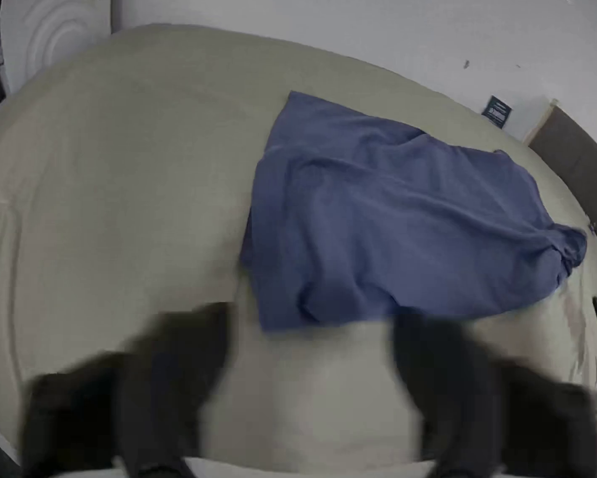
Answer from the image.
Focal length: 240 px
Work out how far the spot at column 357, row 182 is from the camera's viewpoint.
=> 0.25m
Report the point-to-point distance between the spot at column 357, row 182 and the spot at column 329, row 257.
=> 0.10m
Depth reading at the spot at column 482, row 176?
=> 0.31m
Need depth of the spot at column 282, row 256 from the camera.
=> 0.19m
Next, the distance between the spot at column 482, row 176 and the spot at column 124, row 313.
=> 0.49m
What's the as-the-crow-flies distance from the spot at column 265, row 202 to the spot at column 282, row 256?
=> 0.06m
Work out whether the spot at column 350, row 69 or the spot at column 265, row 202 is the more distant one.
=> The spot at column 350, row 69
